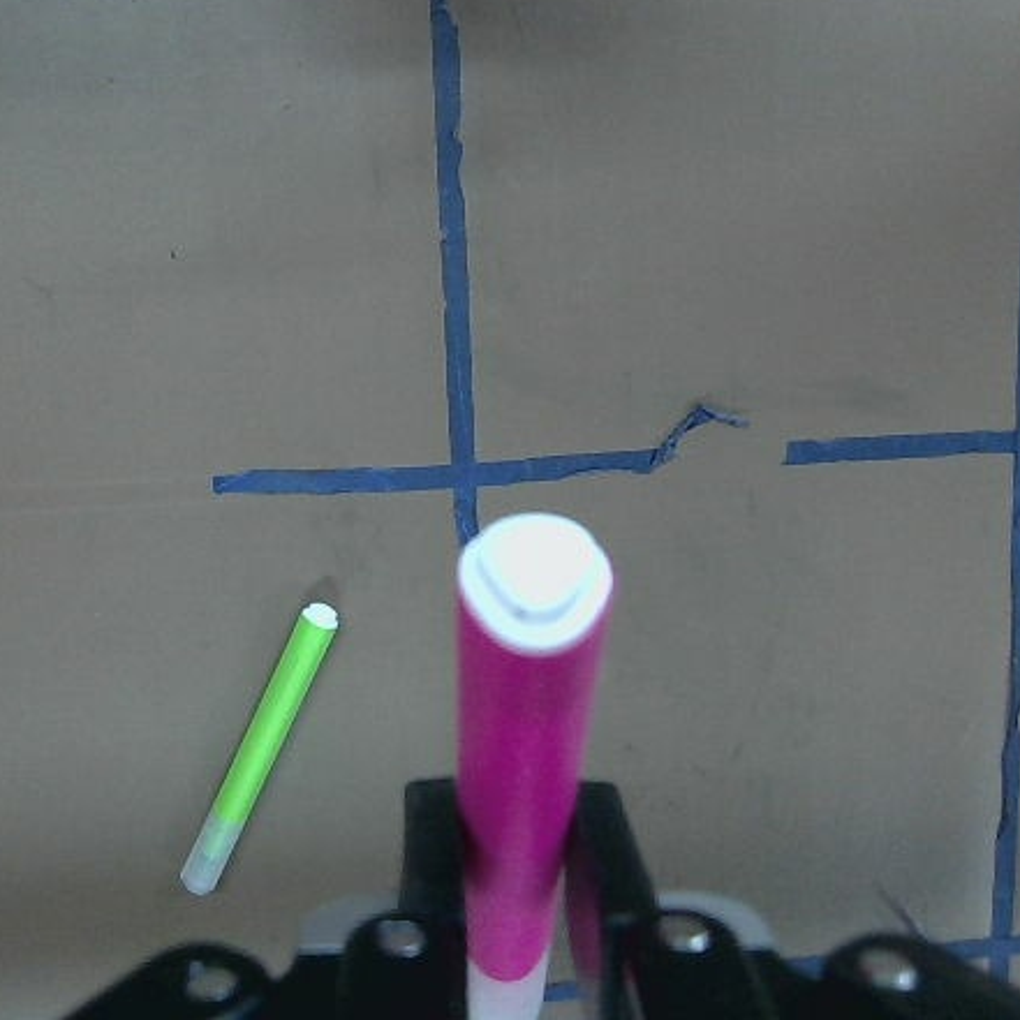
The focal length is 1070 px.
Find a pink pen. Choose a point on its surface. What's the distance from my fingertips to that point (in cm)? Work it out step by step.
Where the fingertips would meet: at (513, 860), depth ≈ 16.0 cm
Pink pen: at (533, 574), depth ≈ 10.9 cm
Ahead = object depth - fingertip depth = 10.9 - 16.0 = -5.1 cm
Right of the fingertips ≈ -0.1 cm
Down from the fingertips ≈ -4.8 cm
Total distance = √(ahead² + right² + down²) = √((-5.1)² + (-0.1)² + (-4.8)²) = 7.0 cm
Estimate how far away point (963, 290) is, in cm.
43.9
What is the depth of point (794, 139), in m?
0.424
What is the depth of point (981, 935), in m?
0.489
